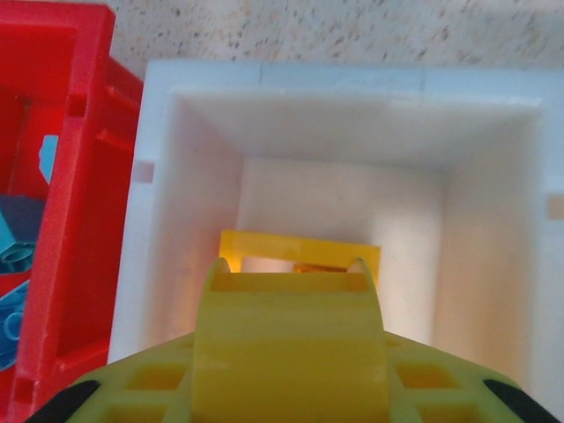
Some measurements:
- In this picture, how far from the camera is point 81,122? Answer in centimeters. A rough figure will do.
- Close to 11 centimeters.
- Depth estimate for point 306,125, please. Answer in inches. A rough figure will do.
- It's roughly 5 inches from the lens.
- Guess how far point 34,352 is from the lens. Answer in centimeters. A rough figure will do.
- 10 centimeters from the camera.
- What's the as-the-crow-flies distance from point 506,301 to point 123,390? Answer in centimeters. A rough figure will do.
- About 10 centimeters.
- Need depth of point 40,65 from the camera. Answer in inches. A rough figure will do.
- 6 inches.
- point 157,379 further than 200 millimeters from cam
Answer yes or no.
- no
